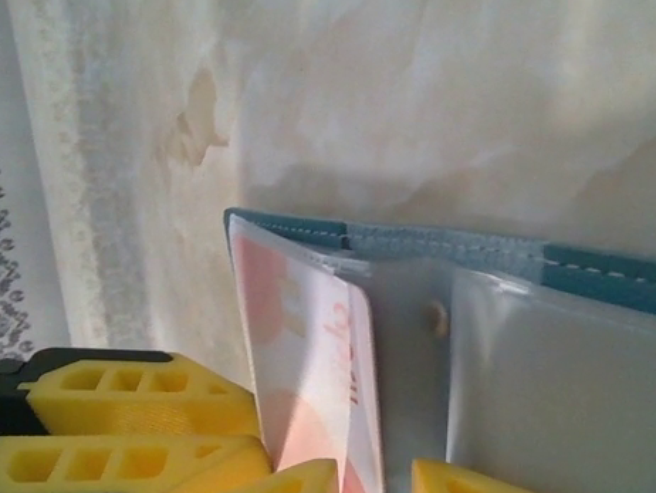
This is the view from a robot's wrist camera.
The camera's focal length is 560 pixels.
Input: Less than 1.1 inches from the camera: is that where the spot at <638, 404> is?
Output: No.
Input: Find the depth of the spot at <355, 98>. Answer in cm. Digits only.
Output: 11.1
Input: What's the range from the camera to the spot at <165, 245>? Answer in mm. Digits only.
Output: 246
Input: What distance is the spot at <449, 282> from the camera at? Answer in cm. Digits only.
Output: 9.0
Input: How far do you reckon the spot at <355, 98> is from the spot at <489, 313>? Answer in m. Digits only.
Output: 0.051
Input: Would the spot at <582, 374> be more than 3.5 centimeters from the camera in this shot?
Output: Yes.
